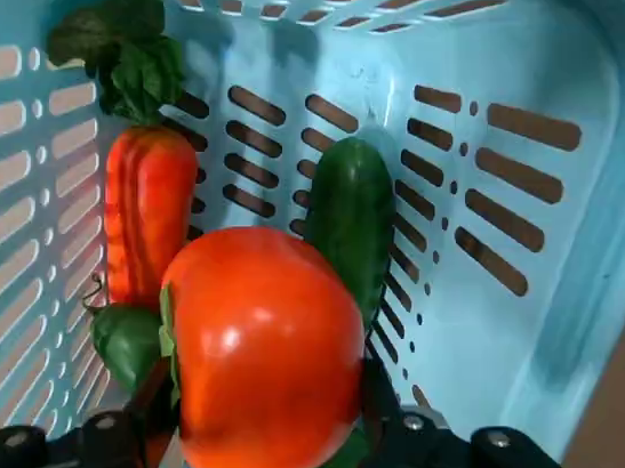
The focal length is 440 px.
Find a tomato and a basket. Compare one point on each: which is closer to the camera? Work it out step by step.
Tomato: at (269, 335), depth: about 12.5 cm
Basket: at (497, 70), depth: about 15.9 cm
Comparison: 12.5 < 15.9
Closer to the camera: tomato
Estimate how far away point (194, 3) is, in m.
0.182
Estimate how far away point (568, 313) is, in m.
0.132
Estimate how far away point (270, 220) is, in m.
0.262
